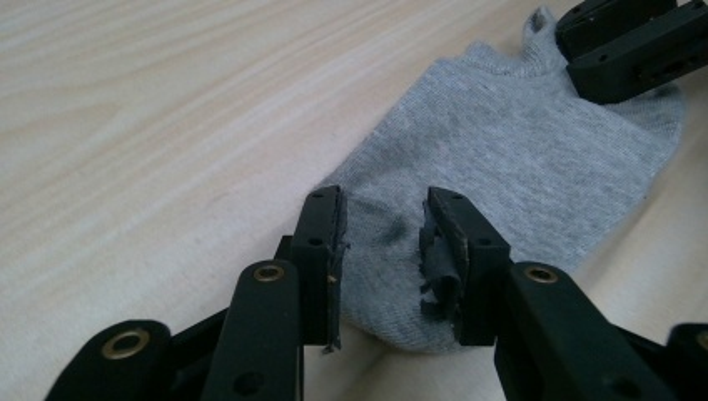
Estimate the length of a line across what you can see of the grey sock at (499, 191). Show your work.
Physical size ≈ 7.9 cm
Edges: (402, 99), (577, 265)
Size in pixels = √((577 - 402)² + (265 - 99)²) = 241 px
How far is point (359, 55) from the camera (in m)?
0.16
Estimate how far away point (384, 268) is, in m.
0.10
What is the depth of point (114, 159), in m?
0.13
